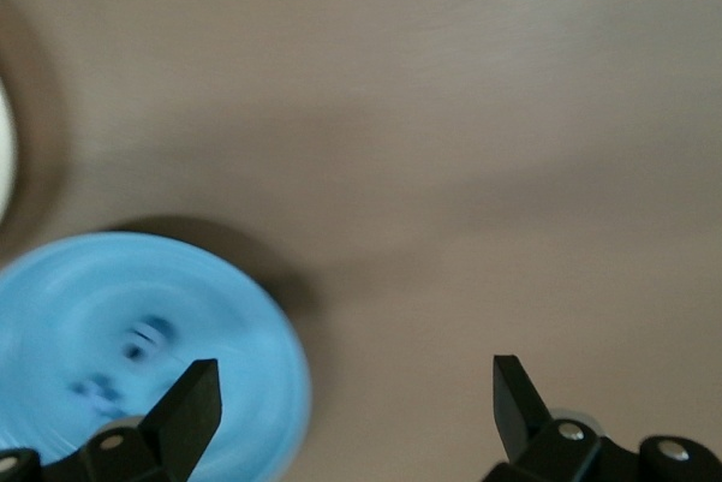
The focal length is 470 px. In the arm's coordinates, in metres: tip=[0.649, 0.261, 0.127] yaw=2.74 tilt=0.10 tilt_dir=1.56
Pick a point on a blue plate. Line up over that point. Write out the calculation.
Blue plate: at (108, 314)
Where the gripper would land: (359, 247)
Gap right in the picture ≈ -0.155 m
Gap up in the picture ≈ -0.037 m
Picture right, in the arm's axes = (cos(yaw), sin(yaw)) = (cos(2.74), sin(2.74)) = (-0.920, 0.391)
Picture up, in the arm's axes = (-sin(yaw), cos(yaw)) = (-0.391, -0.920)
Move = gap right · picture right + gap up · picture up = -0.155 · (-0.920, 0.391) + (-0.037) · (-0.391, -0.920) = (0.157, -0.027) m
Target = tip + move = (0.649, 0.261) + (0.157, -0.027) = (0.806, 0.234) m
Length of the move = √(0.157² + (-0.027)²) = 0.159 m
Lined up before the move (within 0.02 m)? 0.159 ≥ 0.02, so no
